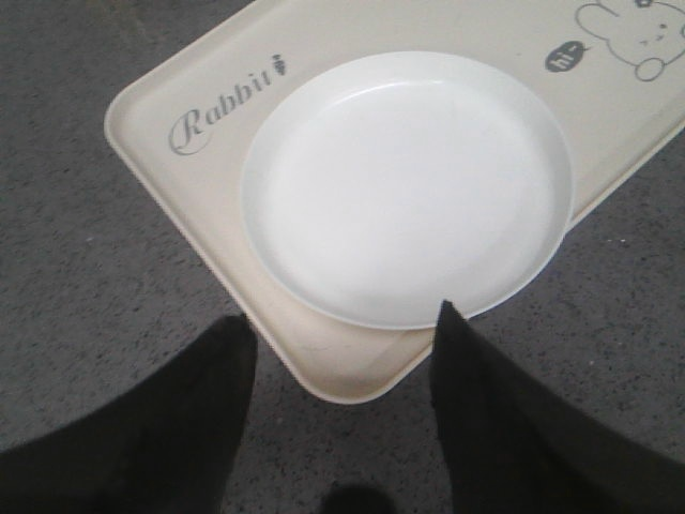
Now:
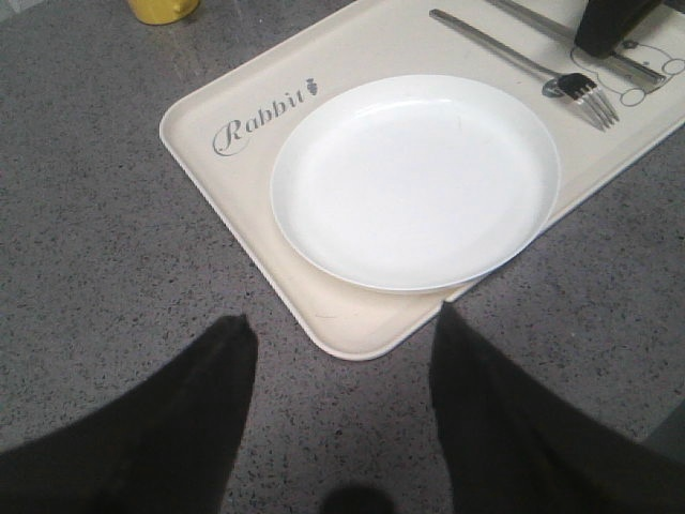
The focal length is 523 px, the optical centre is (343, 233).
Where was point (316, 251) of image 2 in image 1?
[297, 273]
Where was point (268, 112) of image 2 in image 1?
[230, 99]
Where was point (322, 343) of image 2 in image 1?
[310, 383]
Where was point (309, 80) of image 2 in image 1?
[276, 57]
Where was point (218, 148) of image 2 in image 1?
[176, 145]
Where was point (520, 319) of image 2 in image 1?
[531, 346]
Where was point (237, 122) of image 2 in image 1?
[195, 112]
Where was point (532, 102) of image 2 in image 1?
[535, 80]
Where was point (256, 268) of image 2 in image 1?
[229, 292]
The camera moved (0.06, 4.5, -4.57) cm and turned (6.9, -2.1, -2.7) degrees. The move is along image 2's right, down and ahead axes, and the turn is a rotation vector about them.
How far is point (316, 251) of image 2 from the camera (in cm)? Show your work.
Match in image 1: (297, 273)
Lens distortion: small
Without the rotation = (297, 273) rotated by (-6.9, 2.1, 2.7) degrees = (312, 335)
Shift in y = 335 − 251 = 84 px
Pixels from centre = 335 − 233 = 102 px
Depth = (focal length × move down − pixels from centre × move ahead) / shift = (523 × 4.5 − 102 × (-4.57)) / 84 = (2353.5 − (-466.14)) / 84 = 2819.64 / 84 = 33.6 cm
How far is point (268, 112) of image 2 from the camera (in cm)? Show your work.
Match in image 1: (230, 99)
Lens distortion: small
Without the rotation = (230, 99) rotated by (-6.9, 2.1, 2.7) degrees = (257, 161)
Shift in y = 161 − 112 = 49 px
Pixels from centre = 161 − 233 = -72 px
Depth = (focal length × move down − pixels from centre × move ahead) / shift = (523 × 4.5 − (-72) × (-4.57)) / 49 = (2353.5 − 329.04) / 49 = 2024.46 / 49 = 41.3 cm
